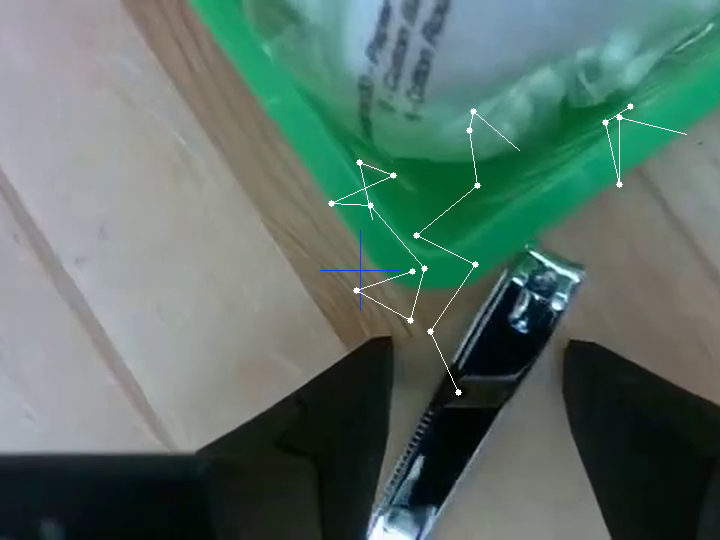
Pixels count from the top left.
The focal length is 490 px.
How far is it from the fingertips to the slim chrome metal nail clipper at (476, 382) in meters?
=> 0.010 metres
